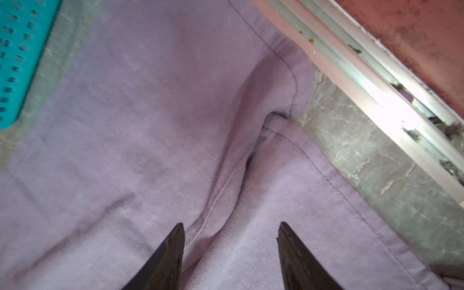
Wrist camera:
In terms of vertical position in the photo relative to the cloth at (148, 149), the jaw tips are further down.
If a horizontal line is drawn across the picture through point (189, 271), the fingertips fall above it.
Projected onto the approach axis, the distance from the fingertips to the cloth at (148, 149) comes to 0.08 metres.
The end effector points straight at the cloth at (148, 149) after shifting 0.08 metres to the left and 0.01 metres up.
